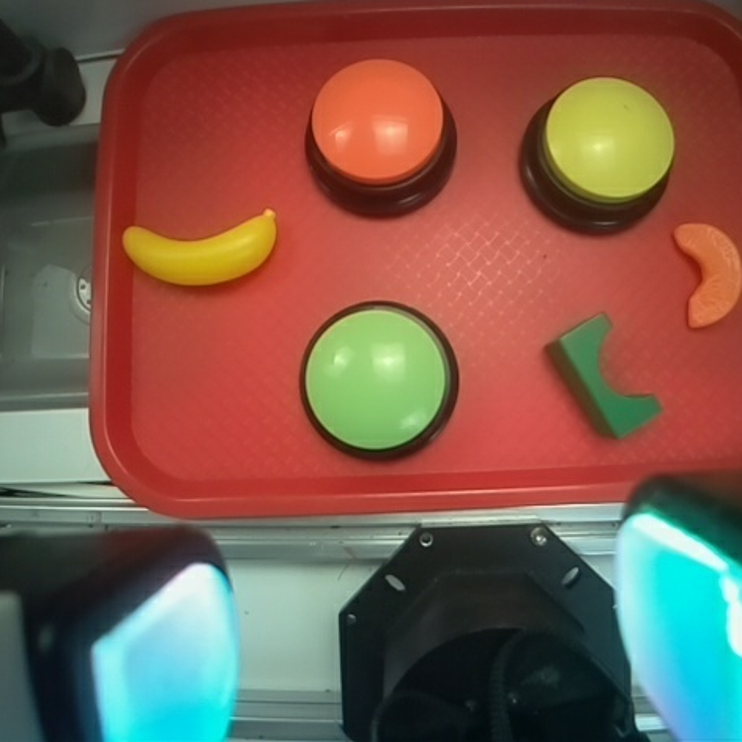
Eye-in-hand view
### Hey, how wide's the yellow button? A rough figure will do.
roughly 6 centimeters

